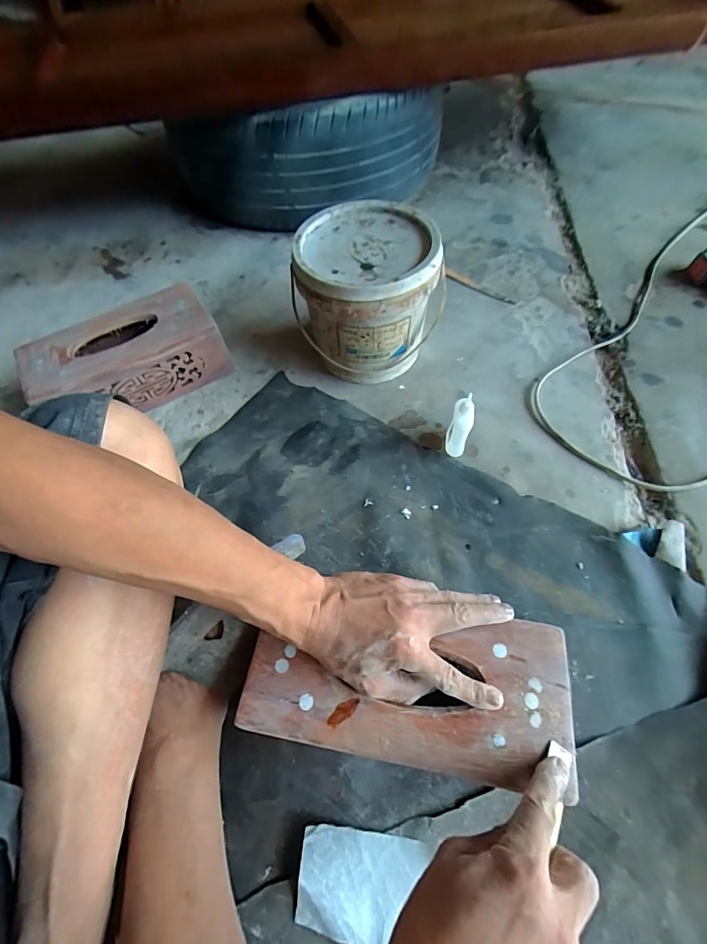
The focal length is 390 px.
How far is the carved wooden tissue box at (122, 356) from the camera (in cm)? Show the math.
Edges: (25, 402), (217, 326)
True span ≈ 31.7 cm
Span in the image = √((217 − 25)² + (402 − 326)²) = 206 px
Depth = focal length × true span / span in the image = 390 × 31.7 / 206 = 60.0 cm
